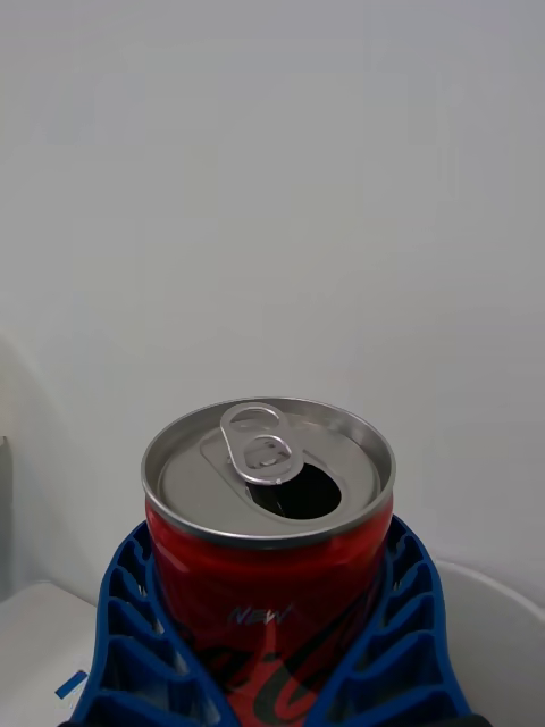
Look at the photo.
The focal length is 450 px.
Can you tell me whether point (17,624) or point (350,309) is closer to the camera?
point (350,309)
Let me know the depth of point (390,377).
31.7 centimetres
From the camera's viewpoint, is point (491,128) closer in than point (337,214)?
yes
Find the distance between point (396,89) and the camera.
27.9 centimetres
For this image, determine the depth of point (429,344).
29.7 centimetres
